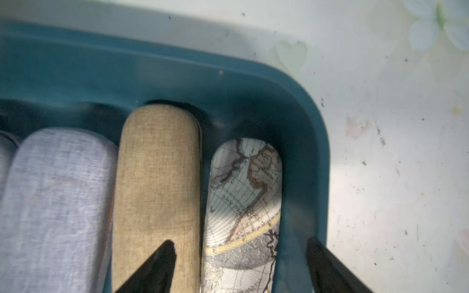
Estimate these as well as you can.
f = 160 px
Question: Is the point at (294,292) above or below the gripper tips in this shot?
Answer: The point at (294,292) appears below the gripper tips in the shot.

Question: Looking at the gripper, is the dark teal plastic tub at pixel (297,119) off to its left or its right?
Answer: The dark teal plastic tub at pixel (297,119)? right.

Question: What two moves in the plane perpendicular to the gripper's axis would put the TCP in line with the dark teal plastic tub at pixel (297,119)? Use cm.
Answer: It's 4.2 centimeters right and 5.5 centimeters up in the gripper's frame.

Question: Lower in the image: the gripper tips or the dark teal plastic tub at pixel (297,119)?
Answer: The gripper tips are lower in the image.

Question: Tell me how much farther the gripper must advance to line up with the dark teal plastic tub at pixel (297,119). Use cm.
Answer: Around 4.9 centimeters forward.

